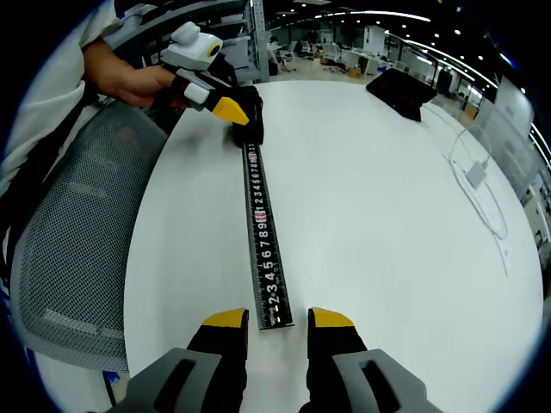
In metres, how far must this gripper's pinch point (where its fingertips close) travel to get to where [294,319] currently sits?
0.023

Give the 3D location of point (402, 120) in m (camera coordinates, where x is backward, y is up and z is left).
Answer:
(-0.298, 0.224, -0.280)

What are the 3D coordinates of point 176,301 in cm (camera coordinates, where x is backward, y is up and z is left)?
(-14.2, -7.9, 9.8)

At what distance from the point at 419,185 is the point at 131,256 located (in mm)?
396

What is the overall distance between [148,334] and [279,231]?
7.01 inches

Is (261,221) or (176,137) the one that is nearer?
(261,221)

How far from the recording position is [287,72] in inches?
98.83

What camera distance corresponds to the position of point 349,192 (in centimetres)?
19.7

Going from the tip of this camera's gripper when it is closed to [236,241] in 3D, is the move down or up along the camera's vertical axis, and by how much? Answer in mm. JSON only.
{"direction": "up", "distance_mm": 40}

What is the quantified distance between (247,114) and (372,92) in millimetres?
484

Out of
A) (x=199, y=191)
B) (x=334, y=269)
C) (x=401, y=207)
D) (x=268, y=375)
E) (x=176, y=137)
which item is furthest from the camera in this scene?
(x=176, y=137)

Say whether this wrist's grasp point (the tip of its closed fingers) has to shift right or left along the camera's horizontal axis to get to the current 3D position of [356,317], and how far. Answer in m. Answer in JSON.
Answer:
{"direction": "right", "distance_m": 0.062}

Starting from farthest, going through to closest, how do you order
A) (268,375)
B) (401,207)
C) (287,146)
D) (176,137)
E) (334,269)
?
(176,137) > (287,146) > (401,207) > (334,269) > (268,375)

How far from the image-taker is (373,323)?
0.124 m

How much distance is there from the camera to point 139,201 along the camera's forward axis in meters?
0.239

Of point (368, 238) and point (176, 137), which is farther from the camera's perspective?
point (176, 137)

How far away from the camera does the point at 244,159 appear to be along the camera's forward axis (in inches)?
9.10

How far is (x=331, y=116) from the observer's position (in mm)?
291

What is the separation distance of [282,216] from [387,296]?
131 mm

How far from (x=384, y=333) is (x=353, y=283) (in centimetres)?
5.8

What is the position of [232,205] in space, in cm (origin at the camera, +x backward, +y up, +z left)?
(-19.6, 1.6, 5.1)

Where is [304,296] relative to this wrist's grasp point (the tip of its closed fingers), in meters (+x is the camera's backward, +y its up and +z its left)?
(-0.018, -0.003, -0.017)

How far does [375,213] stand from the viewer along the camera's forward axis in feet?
0.592

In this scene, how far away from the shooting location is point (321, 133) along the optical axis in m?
0.260

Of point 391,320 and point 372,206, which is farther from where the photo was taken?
point 372,206

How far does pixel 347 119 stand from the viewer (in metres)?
0.286

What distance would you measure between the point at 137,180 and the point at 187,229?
17.4cm
